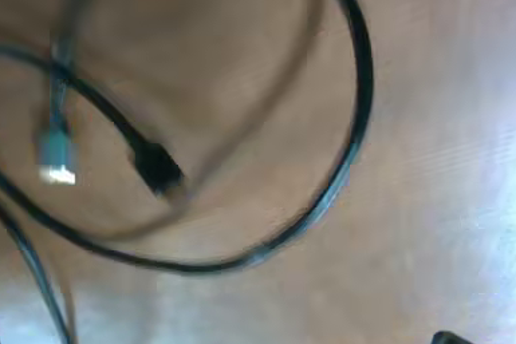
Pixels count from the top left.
the small plug at x=55, y=139 measured length:
34 mm.
